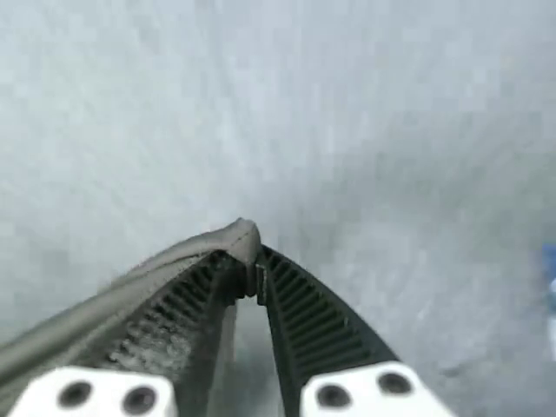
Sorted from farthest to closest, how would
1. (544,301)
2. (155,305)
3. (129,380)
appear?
1. (544,301)
2. (155,305)
3. (129,380)

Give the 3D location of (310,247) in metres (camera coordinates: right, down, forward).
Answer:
(0.022, 0.026, 0.229)

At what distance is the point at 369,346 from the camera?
0.088 metres

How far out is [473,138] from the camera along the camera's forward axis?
21.6 cm

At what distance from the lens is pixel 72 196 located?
27.2 cm

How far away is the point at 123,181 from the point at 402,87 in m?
0.185

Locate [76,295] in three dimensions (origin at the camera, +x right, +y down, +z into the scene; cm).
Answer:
(-13.0, 6.1, 26.1)

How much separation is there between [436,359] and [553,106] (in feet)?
0.482

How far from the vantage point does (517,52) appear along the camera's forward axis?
21.7 centimetres

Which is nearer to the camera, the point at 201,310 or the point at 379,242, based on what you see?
the point at 201,310

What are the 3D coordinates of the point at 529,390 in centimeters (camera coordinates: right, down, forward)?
(12.6, 9.2, 19.4)

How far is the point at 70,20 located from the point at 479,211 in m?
0.309

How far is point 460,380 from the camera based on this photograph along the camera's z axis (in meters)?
0.201

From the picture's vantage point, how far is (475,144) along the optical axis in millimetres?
215

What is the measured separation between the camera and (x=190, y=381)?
83 mm

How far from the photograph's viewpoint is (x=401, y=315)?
8.36 inches

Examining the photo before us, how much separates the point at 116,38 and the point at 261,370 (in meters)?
0.243

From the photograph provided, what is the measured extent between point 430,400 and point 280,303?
1.70 inches

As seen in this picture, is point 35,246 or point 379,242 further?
point 35,246

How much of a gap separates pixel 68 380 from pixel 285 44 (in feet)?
0.741

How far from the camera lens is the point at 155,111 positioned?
26.6cm

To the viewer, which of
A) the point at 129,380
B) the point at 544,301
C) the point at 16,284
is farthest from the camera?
the point at 16,284

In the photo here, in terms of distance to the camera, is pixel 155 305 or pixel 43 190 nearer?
pixel 155 305
